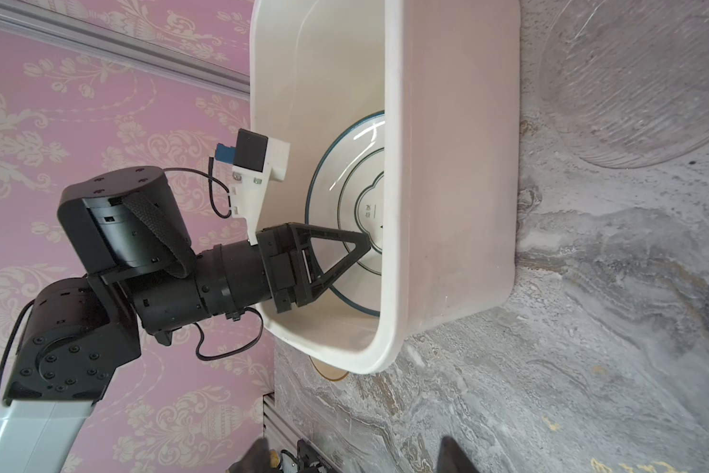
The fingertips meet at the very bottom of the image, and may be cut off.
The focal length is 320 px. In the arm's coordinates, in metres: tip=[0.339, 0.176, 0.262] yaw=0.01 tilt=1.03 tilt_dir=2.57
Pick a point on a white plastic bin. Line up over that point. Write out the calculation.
White plastic bin: pixel (450, 192)
Going straight down, the gripper lands at: (616, 347)
Error right in the picture ≈ -0.059 m
Error up in the picture ≈ 0.105 m
Picture right, in the arm's axes = (cos(yaw), sin(yaw)) = (cos(0.01), sin(0.01)) = (1.000, 0.010)
Picture up, in the arm's axes = (-sin(yaw), cos(yaw)) = (-0.010, 1.000)
Move = error right × picture right + error up × picture up = -0.059 × (1.000, 0.010) + 0.105 × (-0.010, 1.000) = (-0.060, 0.104) m
Target = tip + move = (0.339, 0.176) + (-0.060, 0.104) = (0.279, 0.280) m
Distance to move = √((-0.060)² + 0.104²) = 0.120 m
Lined up to begin with (within 0.02 m)? 0.120 ≥ 0.02, so no
